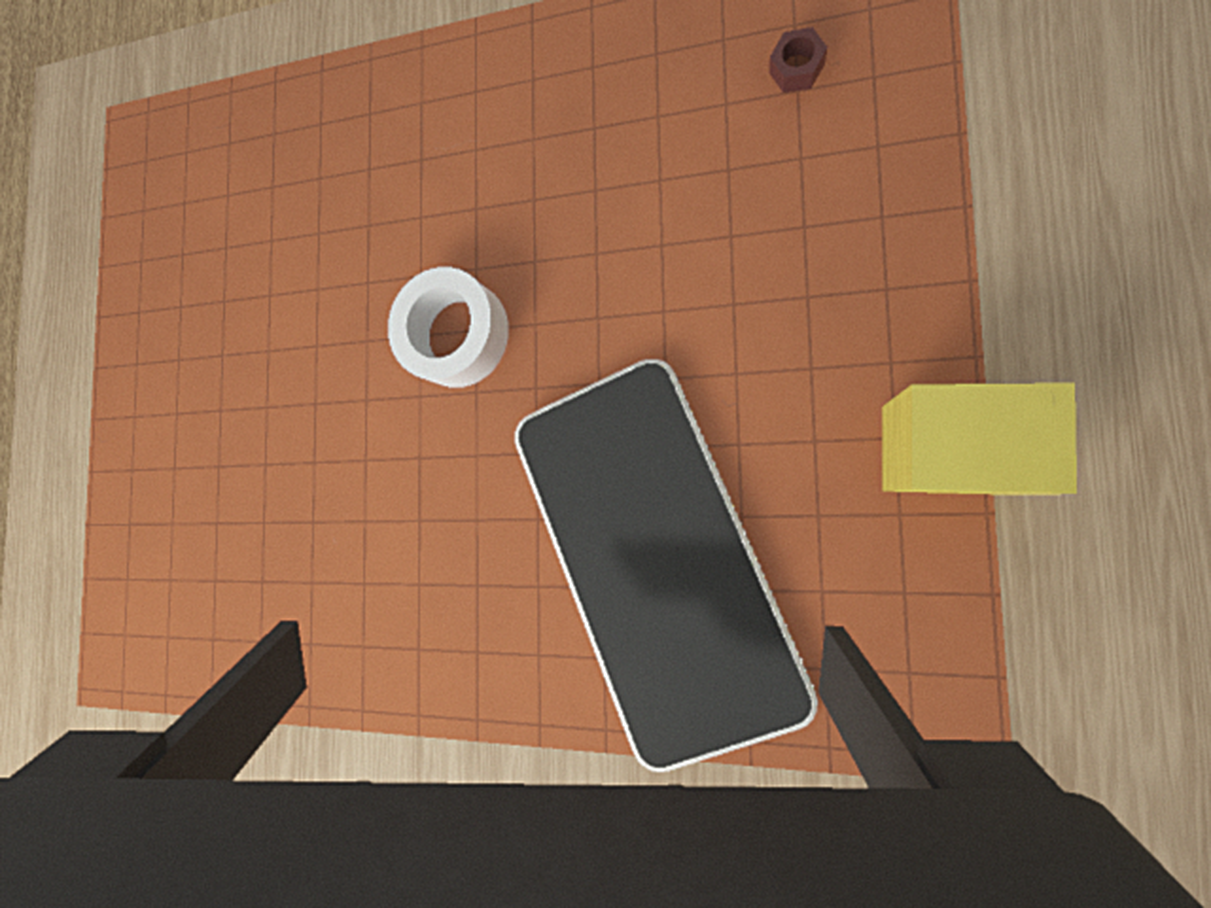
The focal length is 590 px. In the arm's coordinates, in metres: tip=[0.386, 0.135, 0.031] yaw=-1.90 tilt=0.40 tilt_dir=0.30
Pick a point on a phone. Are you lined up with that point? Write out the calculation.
Phone: at (663, 570)
Spot straight below the gripper: (661, 576)
Gap right in the picture ~ 0.001 m
Gap up in the picture ~ 0.003 m
Picture right, in the arm's axes = (cos(yaw), sin(yaw)) = (cos(-1.90), sin(-1.90)) = (-0.323, -0.946)
Picture up, in the arm's axes = (-sin(yaw), cos(yaw)) = (0.946, -0.323)
Move = gap right * picture right + gap up * picture up = 0.001 * (-0.323, -0.946) + 0.003 * (0.946, -0.323) = (0.003, -0.002) m
Goal = tip + move = (0.386, 0.135) + (0.003, -0.002) = (0.389, 0.133) m
Length of the move = sqrt(0.003**2 + (-0.002)**2) = 0.004 m
Lined up (within 0.02 m)? 0.004 < 0.02, so yes
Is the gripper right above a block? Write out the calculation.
Block: at (981, 439)
Spot straight below the gripper: (661, 576)
Gap right in the picture ~ 0.104 m
Gap up in the picture ~ 0.050 m
Picture right, in the arm's axes = (cos(yaw), sin(yaw)) = (cos(-1.90), sin(-1.90)) = (-0.323, -0.946)
Picture up, in the arm's axes = (-sin(yaw), cos(yaw)) = (0.946, -0.323)
Move = gap right * picture right + gap up * picture up = 0.104 * (-0.323, -0.946) + 0.050 * (0.946, -0.323) = (0.014, -0.115) m
Goal = tip + move = (0.386, 0.135) + (0.014, -0.115) = (0.400, 0.020) m
Length of the move = sqrt(0.014**2 + (-0.115)**2) = 0.116 m
Lined up (within 0.02 m)? 0.116 >= 0.02, so no
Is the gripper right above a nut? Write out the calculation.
Nut: at (791, 48)
Spot straight below the gripper: (661, 576)
Gap right in the picture ~ 0.054 m
Gap up in the picture ~ 0.217 m
Picture right, in the arm's axes = (cos(yaw), sin(yaw)) = (cos(-1.90), sin(-1.90)) = (-0.323, -0.946)
Picture up, in the arm's axes = (-sin(yaw), cos(yaw)) = (0.946, -0.323)
Move = gap right * picture right + gap up * picture up = 0.054 * (-0.323, -0.946) + 0.217 * (0.946, -0.323) = (0.188, -0.121) m
Goal = tip + move = (0.386, 0.135) + (0.188, -0.121) = (0.574, 0.014) m
Length of the move = sqrt(0.188**2 + (-0.121)**2) = 0.224 m
Lined up (within 0.02 m)? 0.224 >= 0.02, so no
